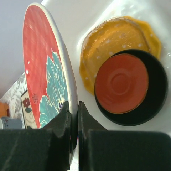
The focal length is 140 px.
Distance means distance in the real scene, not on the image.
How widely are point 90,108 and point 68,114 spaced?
0.273 metres

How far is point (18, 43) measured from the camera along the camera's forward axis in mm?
482

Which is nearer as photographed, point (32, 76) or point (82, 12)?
point (32, 76)

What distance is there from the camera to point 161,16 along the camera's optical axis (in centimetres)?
28.8

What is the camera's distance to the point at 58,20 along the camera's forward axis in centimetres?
34.3

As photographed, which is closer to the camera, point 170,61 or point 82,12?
point 170,61

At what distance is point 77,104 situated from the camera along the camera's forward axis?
11.0cm

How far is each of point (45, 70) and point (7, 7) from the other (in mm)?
277

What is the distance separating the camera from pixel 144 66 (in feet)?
0.836

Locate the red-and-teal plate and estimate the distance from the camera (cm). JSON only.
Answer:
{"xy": [43, 71], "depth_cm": 21.8}

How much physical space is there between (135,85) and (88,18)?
0.230 metres

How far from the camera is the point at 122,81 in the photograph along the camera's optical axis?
0.924ft

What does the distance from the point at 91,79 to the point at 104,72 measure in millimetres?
65

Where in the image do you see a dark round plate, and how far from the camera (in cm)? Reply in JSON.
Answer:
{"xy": [156, 96], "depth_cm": 24.3}

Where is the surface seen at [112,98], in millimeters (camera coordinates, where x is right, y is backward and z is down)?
(55, -290, 27)

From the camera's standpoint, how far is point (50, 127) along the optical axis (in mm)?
79

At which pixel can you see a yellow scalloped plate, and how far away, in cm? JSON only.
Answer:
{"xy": [112, 39], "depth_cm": 33.8}

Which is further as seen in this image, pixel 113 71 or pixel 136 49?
pixel 113 71

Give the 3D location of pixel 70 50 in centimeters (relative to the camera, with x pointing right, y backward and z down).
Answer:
(-4.4, -41.4, -10.5)

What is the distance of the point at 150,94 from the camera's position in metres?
0.249
